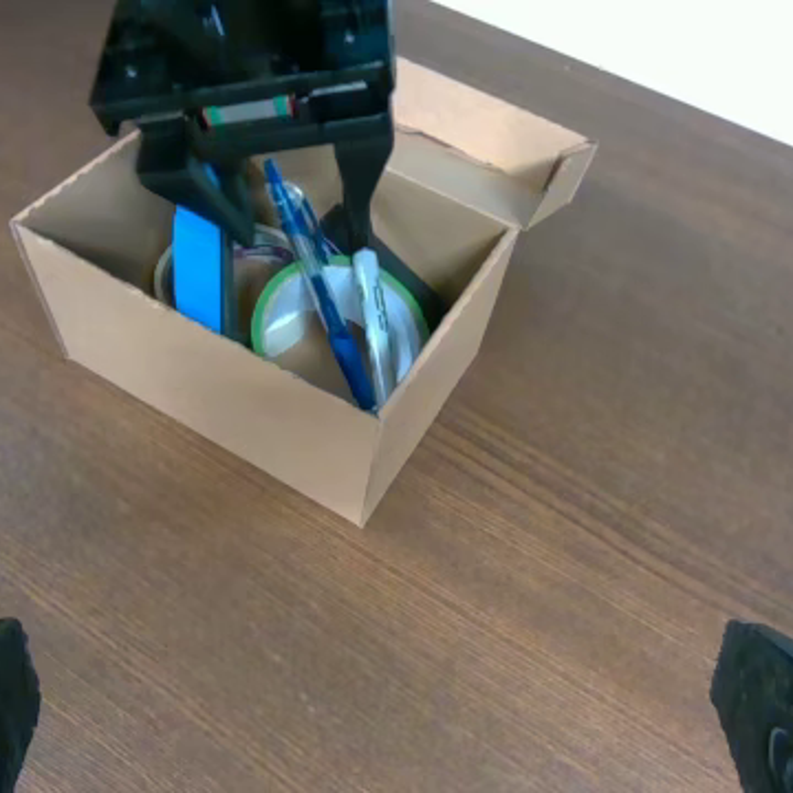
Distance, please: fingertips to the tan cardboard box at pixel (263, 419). 242 mm.
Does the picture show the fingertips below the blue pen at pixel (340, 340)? Yes.
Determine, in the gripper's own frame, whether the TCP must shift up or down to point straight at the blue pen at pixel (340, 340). Down.
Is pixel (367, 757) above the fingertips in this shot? No.
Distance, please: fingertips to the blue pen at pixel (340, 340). 259 mm.
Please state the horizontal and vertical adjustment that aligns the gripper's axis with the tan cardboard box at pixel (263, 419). Left 56 mm, down 76 mm.
